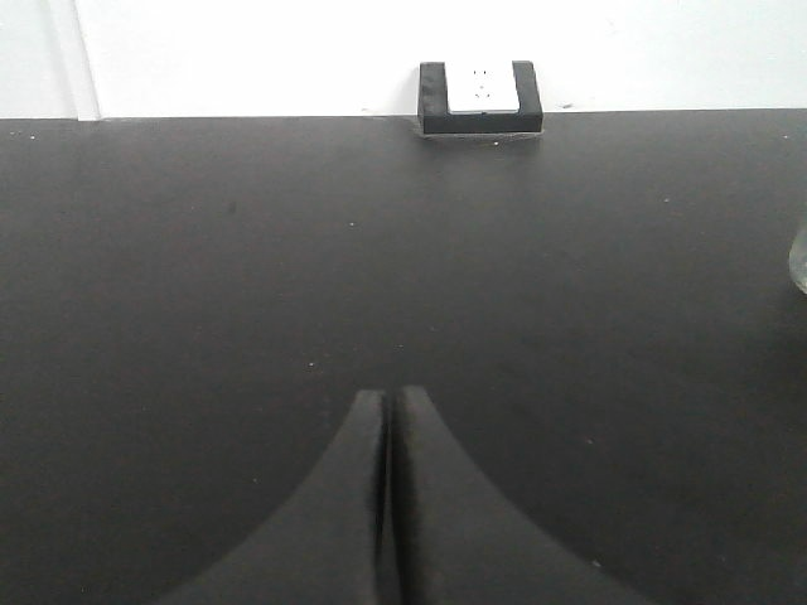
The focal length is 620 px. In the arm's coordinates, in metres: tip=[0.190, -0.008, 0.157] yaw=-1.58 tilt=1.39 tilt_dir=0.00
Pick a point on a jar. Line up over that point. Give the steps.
Jar: at (800, 260)
Where the gripper would land: below the picture
Error right in the picture: about 0.282 m
Error up in the picture: about 0.277 m
Picture right, in the arm's axes = (cos(yaw), sin(yaw)) = (cos(-1.58), sin(-1.58)) = (-0.009, -1.000)
Picture up, in the arm's axes = (-sin(yaw), cos(yaw)) = (1.000, -0.009)
Move = error right * picture right + error up * picture up = 0.282 * (-0.009, -1.000) + 0.277 * (1.000, -0.009) = (0.274, -0.284) m
Goal = tip + move = (0.190, -0.008) + (0.274, -0.284) = (0.464, -0.292) m
Length of the move = sqrt(0.274^2 + (-0.284)^2) = 0.395 m
Already lined up (within 0.02 m)? 0.395 >= 0.02, so no
